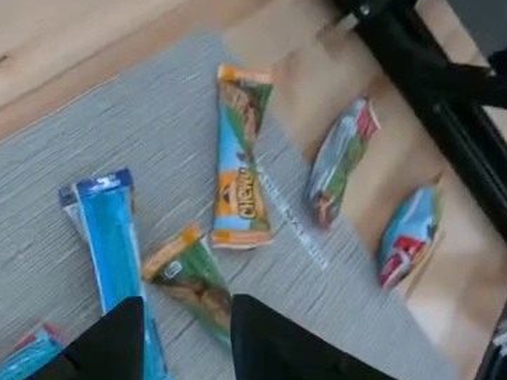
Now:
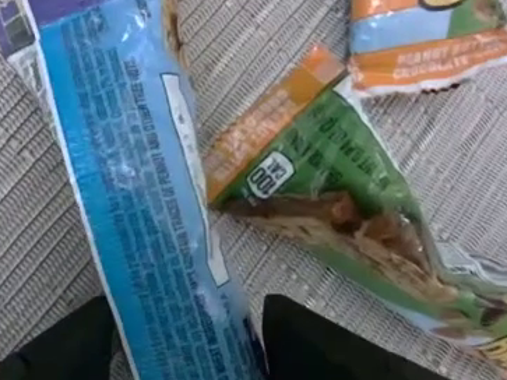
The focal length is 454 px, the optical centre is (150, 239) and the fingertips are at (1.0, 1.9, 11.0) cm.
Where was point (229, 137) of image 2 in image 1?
[159, 251]
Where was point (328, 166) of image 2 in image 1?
[195, 268]
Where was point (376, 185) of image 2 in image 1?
[212, 279]
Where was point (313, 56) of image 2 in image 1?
[193, 227]
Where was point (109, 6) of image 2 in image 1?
[108, 194]
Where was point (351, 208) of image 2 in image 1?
[201, 285]
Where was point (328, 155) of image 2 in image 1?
[195, 264]
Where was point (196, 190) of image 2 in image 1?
[138, 274]
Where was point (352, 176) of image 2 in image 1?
[203, 273]
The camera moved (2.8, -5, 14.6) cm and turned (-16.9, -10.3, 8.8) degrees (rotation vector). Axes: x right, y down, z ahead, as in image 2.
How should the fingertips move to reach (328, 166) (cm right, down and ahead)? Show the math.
Same point in image 1: (195, 268)
Lens distortion: small
Without the rotation = (195, 268) rotated by (16.9, 10.3, -8.8) degrees = (276, 116)
Parallax in x = 276 − 328 = -52 px
Pixels from centre = 276 − 150 = 126 px
Depth = (focal length × move right − pixels from centre × move ahead) ÷ parallax = (454 × 2.8 − 126 × 14.6) ÷ (-52) = (1271.2 − 1839.6) ÷ (-52) = -568.4 ÷ (-52) = 10.9 cm
Right of the camera = (x − centre x) × depth ÷ focal length = (328 − 150) × 10.9 ÷ 454 = 4.3 cm
Down from the camera = (y − centre y) × depth ÷ focal length = (166 − 239) × 10.9 ÷ 454 = -1.8 cm
From the fingertips = (right, down, depth) − fingertips = (4.3, -1.8, 10.9) − (1.0, 1.9, 11.0) = (3.3, -3.7, -0.1) cm
Between the fingers? no
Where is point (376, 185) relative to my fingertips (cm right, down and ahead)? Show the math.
Same point in image 1: (212, 279)
Lens distortion: small
Without the rotation = (212, 279) rotated by (16.9, 10.3, -8.8) degrees = (296, 125)
Parallax in x = 296 − 376 = -80 px
Pixels from centre = 296 − 150 = 146 px
Depth = (focal length × move right − pixels from centre × move ahead) ÷ parallax = (454 × 2.8 − 146 × 14.6) ÷ (-80) = (1271.2 − 2131.6) ÷ (-80) = -860.4 ÷ (-80) = 10.8 cm
Right of the camera = (x − centre x) × depth ÷ focal length = (376 − 150) × 10.8 ÷ 454 = 5.4 cm
Down from the camera = (y − centre y) × depth ÷ focal length = (185 − 239) × 10.8 ÷ 454 = -1.3 cm
From the fingertips = (right, down, depth) − fingertips = (5.4, -1.3, 10.8) − (1.0, 1.9, 11.0) = (4.4, -3.2, -0.2) cm
Between the fingers? no
